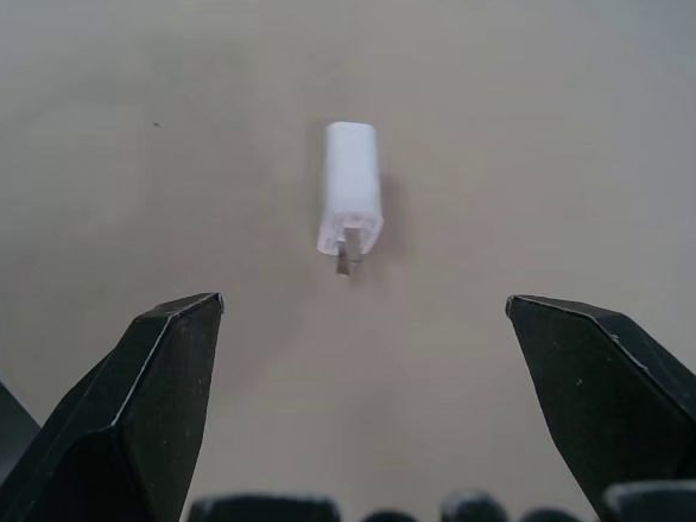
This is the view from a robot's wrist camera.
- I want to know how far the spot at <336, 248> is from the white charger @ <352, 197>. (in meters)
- 0.024 meters.
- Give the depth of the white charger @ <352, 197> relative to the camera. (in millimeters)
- 194 millimeters.
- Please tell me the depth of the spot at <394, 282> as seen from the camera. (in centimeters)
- 20.6 centimeters.
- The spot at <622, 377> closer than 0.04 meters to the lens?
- No.
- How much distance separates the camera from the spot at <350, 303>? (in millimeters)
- 196 millimeters.
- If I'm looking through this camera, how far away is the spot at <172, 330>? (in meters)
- 0.073 meters.
